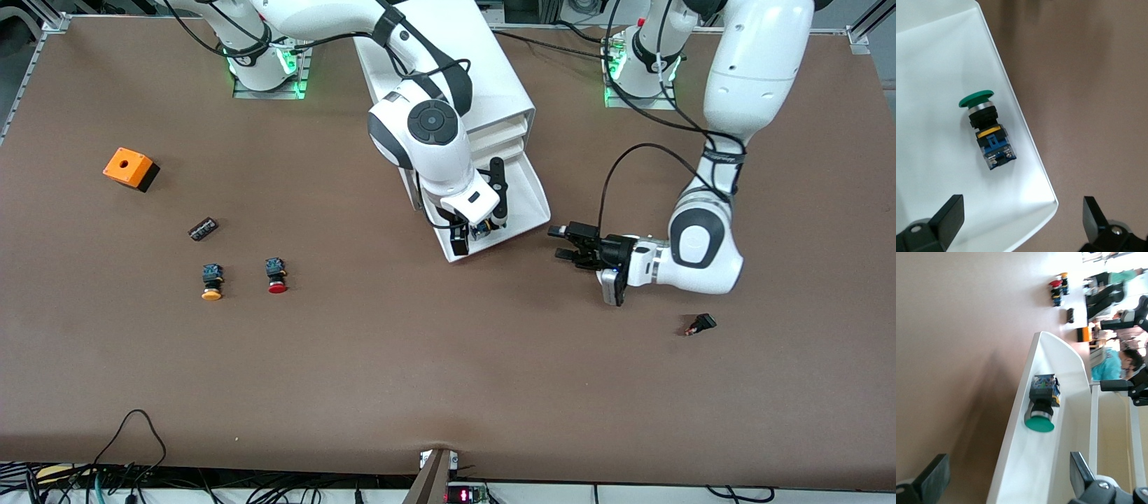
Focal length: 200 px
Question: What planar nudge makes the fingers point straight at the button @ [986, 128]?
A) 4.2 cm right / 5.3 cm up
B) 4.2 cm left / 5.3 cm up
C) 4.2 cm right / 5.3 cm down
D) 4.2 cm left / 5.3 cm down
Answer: B

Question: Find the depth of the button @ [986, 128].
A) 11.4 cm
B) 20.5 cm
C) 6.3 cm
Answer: B

